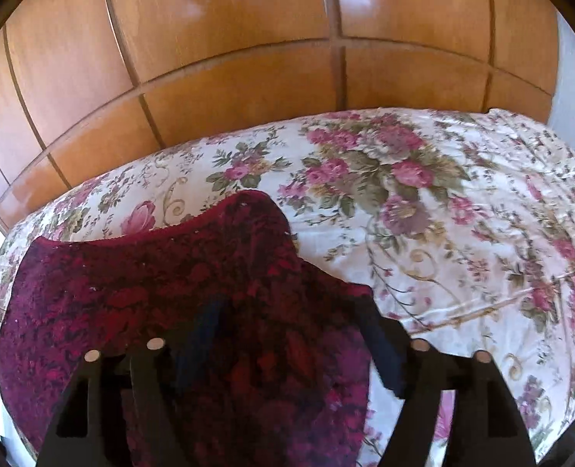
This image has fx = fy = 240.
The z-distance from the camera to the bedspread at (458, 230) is 190mm.
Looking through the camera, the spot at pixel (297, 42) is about 311mm away.
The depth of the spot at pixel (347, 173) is 261mm.
